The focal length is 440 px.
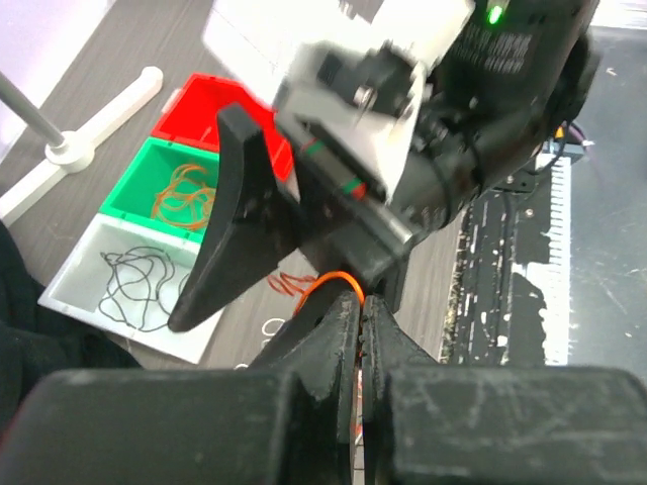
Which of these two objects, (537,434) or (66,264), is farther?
(66,264)

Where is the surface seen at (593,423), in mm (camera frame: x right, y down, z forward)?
(20, 13, 30)

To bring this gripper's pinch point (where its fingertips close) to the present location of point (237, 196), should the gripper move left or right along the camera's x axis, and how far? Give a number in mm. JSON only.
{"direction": "left", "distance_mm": 48}

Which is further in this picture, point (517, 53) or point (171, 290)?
point (171, 290)

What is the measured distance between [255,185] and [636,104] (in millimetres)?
669

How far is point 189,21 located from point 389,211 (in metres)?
0.806

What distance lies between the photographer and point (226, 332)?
544 mm

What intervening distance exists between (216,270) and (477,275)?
1.313 ft

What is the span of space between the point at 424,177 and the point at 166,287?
0.461 m

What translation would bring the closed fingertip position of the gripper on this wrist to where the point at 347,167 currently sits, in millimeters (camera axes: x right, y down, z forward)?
(-3, -46, 10)

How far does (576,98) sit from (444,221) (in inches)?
4.19

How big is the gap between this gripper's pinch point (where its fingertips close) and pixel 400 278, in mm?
22

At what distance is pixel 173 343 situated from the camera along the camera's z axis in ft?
1.614

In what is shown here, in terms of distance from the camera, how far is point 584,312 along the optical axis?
488 millimetres

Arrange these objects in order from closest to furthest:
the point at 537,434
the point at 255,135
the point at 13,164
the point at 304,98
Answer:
the point at 537,434
the point at 304,98
the point at 255,135
the point at 13,164

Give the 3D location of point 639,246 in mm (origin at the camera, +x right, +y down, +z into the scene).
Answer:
(399, 4, 512)

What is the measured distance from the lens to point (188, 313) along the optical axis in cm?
22.2

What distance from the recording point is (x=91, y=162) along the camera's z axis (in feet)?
2.273

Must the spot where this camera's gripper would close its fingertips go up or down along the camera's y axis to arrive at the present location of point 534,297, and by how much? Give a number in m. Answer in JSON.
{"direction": "down", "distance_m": 0.048}

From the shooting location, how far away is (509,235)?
1.788 ft

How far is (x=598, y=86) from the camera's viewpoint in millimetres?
627

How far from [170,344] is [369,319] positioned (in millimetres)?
428

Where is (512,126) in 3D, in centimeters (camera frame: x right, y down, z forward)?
(8.7, -5.4, 19.4)

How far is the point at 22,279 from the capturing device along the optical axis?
574mm

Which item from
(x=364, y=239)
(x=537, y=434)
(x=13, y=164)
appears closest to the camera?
(x=537, y=434)

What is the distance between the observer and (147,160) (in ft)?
1.931

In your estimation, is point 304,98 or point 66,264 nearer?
point 304,98
